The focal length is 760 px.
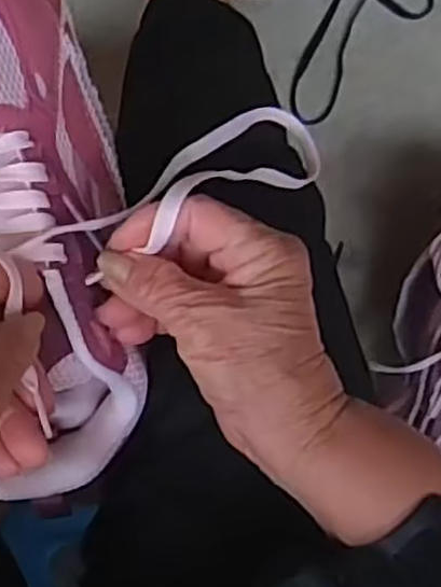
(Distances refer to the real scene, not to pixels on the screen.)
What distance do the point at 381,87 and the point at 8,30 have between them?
49.6 cm

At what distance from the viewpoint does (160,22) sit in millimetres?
620

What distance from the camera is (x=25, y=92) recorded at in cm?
33.7

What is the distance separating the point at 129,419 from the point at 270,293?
0.109 meters

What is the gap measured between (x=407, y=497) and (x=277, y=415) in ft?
0.176

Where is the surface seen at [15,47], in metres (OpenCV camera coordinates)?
(-0.091, -0.109, 0.335)

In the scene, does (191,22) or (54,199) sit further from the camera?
(191,22)

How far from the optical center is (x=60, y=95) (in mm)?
355

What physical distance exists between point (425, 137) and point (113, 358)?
0.526 meters

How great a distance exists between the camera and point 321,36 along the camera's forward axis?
2.455 feet

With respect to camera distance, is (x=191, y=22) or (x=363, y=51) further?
(x=363, y=51)

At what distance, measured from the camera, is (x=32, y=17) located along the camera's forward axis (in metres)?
0.343

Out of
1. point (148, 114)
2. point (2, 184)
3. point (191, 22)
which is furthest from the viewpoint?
point (191, 22)

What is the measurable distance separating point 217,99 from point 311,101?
22.5 cm

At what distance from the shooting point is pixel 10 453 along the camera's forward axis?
0.289m

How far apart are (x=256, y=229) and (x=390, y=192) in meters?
0.498

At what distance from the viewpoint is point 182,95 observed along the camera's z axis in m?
0.557

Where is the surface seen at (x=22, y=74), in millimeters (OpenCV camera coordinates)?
(-89, -97, 336)

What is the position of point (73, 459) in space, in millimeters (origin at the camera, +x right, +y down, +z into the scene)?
(-69, 78, 350)

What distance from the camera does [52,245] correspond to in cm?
31.9

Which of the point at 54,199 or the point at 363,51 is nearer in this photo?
the point at 54,199

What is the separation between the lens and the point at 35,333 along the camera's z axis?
11.69 inches

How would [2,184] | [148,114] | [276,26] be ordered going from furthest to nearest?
[276,26], [148,114], [2,184]
